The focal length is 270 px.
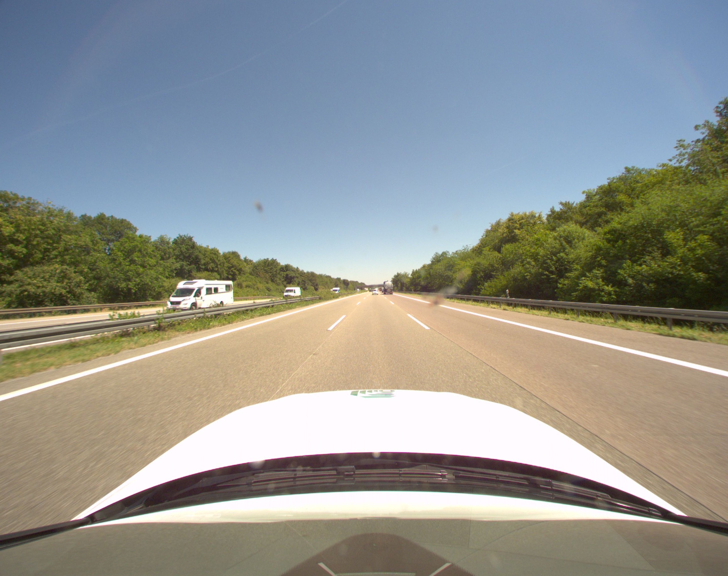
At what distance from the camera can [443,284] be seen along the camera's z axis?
200 ft

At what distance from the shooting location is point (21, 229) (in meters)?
30.8

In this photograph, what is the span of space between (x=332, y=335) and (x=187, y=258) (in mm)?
58892

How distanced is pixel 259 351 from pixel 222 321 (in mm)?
7555

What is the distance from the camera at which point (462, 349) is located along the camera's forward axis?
264 inches

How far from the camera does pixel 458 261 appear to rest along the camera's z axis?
48388mm

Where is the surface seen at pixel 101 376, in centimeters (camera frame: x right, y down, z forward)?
(-498, 165, 506)

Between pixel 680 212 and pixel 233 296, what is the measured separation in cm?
3547

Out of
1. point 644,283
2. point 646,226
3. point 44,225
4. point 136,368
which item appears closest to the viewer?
point 136,368

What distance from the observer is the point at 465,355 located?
6.08 m

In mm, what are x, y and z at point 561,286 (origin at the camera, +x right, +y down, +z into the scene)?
(14303, 20, 20283)

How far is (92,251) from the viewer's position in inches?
1532

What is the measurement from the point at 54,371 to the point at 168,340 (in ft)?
11.5

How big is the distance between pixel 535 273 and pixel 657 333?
1664 cm

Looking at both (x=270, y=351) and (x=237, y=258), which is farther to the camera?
(x=237, y=258)

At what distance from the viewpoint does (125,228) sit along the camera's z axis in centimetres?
4701

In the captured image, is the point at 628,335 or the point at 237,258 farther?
the point at 237,258

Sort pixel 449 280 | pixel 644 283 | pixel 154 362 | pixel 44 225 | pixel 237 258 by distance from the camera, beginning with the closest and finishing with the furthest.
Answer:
pixel 154 362 → pixel 644 283 → pixel 44 225 → pixel 449 280 → pixel 237 258

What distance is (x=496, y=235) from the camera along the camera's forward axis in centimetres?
4959

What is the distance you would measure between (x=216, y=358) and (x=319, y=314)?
36.0 ft

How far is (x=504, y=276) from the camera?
30.9 m

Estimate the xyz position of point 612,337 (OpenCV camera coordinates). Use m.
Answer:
(7.15, 1.46, 8.01)

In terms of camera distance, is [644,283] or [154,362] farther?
[644,283]
